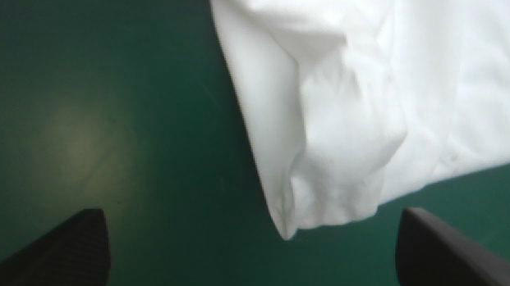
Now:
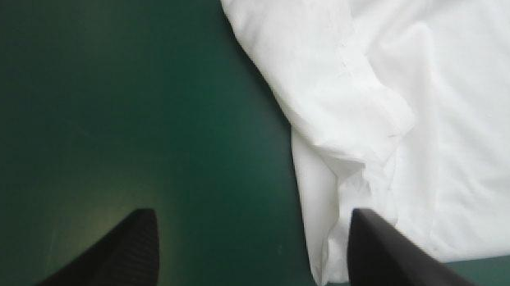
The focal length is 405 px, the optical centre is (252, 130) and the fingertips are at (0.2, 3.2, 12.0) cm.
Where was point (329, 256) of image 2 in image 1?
[295, 201]
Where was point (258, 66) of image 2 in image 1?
out of view
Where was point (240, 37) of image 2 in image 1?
out of view
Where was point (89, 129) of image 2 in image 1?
out of view
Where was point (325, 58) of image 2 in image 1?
out of view
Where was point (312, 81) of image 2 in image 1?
out of view
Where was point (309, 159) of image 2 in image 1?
[245, 34]
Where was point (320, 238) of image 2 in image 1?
[279, 170]
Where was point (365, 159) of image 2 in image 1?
[346, 27]
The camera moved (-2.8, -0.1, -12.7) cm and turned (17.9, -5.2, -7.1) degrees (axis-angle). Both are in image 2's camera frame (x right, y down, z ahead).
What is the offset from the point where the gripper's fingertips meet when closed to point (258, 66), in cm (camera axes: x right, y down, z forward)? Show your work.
Same point in image 1: out of view, so can't triangulate
Depth ≈ 32.0 cm
Right of the camera = (x - centre x) * depth / focal length = (258 - 252) * 32.0 / 405 = 0.5 cm
Down from the camera = (y - centre y) * depth / focal length = (66 - 130) * 32.0 / 405 = -5.1 cm
Offset = (right, down, depth) - fingertips = (0.5, -5.1, 32.0) - (0.2, 3.2, 12.0) = (0.3, -8.3, 20.0) cm
If I closed now, would that point be between the fingertips? no
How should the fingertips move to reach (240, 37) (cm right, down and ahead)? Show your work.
Same point in image 1: out of view, so can't triangulate
Depth ≈ 32.7 cm
Right of the camera = (x - centre x) * depth / focal length = (240 - 252) * 32.7 / 405 = -1.0 cm
Down from the camera = (y - centre y) * depth / focal length = (37 - 130) * 32.7 / 405 = -7.5 cm
Offset = (right, down, depth) - fingertips = (-1.0, -7.5, 32.7) - (0.2, 3.2, 12.0) = (-1.2, -10.7, 20.7) cm
If I closed now, would that point be between the fingertips? no
